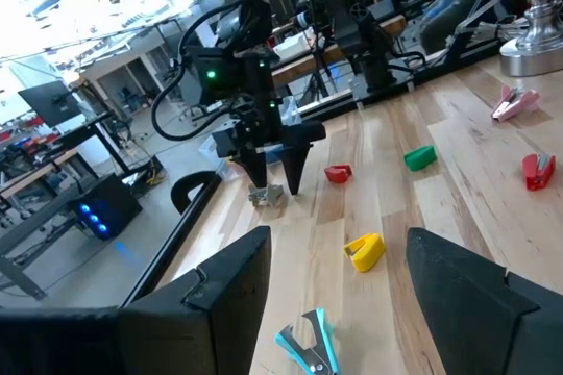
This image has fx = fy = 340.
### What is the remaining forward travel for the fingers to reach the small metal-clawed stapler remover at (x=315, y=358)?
0.098 m.

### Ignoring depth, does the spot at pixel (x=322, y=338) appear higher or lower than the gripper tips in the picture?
Lower.

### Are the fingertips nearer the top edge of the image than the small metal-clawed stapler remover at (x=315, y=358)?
Yes.

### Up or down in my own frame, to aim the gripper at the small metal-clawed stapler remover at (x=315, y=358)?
Down.

